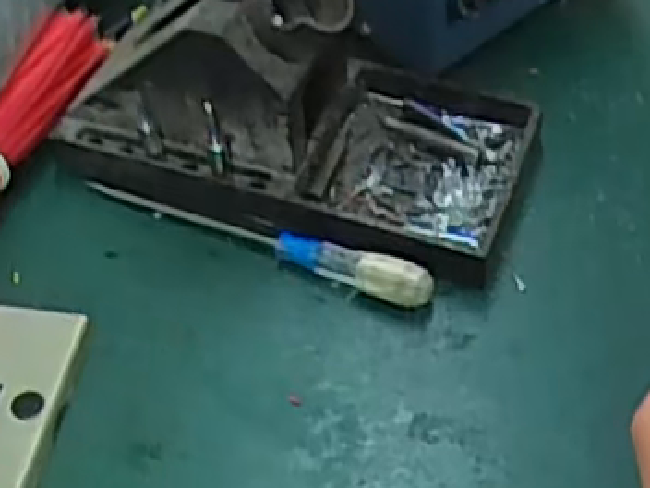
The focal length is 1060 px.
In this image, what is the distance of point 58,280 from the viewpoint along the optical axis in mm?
356

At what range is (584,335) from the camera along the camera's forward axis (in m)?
0.34

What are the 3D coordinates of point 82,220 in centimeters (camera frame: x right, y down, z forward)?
(-8.5, -0.8, 37.5)

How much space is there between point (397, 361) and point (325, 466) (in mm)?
43

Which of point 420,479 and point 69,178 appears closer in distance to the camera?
point 420,479

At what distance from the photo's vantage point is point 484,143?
0.38 m

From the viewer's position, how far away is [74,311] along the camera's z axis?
13.59 inches

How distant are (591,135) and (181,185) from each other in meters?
0.15

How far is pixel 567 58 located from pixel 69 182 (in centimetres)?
19.7

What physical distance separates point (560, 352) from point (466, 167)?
76 millimetres

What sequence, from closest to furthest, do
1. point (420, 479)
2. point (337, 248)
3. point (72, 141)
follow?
1. point (420, 479)
2. point (337, 248)
3. point (72, 141)

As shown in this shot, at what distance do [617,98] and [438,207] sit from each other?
0.311ft

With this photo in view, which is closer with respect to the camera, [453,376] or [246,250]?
[453,376]

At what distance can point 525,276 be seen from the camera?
35.1 cm

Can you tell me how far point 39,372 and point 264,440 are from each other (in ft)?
0.23

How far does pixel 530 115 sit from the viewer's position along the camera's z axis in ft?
1.22

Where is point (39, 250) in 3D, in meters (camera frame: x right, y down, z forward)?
(-0.097, 0.002, 0.365)

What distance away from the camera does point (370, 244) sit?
13.53 inches

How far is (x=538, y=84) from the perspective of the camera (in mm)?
408

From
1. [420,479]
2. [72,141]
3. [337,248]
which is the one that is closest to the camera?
[420,479]

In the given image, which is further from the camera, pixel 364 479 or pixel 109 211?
pixel 109 211

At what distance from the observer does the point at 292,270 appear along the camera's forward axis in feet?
1.16

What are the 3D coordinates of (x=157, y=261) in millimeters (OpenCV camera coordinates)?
(-57, 6, 363)
